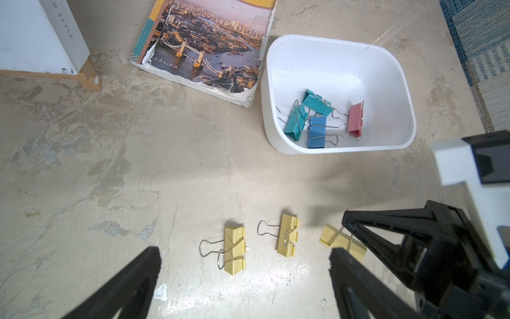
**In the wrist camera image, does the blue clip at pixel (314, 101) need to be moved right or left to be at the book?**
left

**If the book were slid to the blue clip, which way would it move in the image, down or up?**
down

